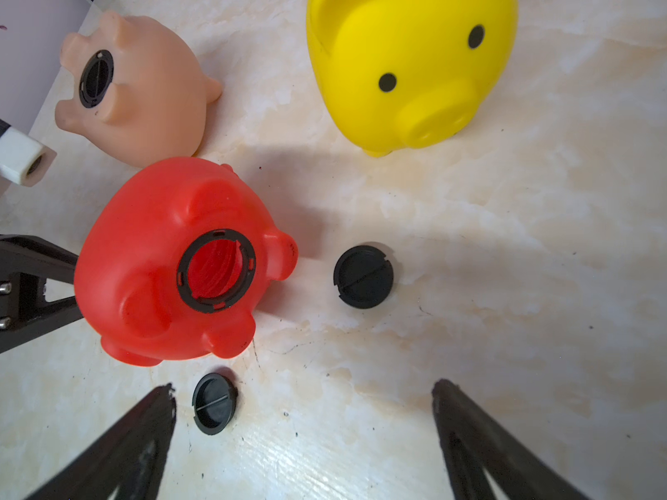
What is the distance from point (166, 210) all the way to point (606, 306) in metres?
0.207

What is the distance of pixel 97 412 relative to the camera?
232 mm

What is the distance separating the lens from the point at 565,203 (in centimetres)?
16.4

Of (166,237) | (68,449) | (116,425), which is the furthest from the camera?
(68,449)

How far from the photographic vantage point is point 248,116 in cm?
26.2

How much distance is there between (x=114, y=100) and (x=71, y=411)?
10.49 inches

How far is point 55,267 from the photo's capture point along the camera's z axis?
172mm

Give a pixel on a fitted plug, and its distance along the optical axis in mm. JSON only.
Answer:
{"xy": [96, 78], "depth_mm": 196}

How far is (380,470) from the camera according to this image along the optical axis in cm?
15.8

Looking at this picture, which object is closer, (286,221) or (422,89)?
(422,89)

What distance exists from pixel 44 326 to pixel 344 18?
25.0 centimetres

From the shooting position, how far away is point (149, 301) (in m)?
0.114

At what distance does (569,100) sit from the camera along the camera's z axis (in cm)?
17.6

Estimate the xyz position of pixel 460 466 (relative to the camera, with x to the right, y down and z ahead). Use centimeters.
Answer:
(3.6, 5.9, 8.9)

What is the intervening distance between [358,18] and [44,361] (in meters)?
0.414

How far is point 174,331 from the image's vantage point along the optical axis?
125 mm

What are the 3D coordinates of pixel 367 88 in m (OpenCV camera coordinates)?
(0.015, -0.072, 0.134)

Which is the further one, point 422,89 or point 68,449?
point 68,449
